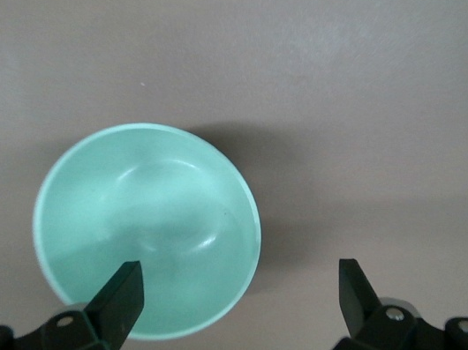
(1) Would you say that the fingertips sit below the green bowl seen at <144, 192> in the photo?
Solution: yes
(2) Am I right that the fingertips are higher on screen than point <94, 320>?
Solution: yes
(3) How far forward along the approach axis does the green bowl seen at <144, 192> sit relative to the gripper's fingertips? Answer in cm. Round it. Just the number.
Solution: 8
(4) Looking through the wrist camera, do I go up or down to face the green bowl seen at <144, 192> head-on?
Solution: up
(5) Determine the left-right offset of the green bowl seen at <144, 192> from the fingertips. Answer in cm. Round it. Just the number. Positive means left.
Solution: 7
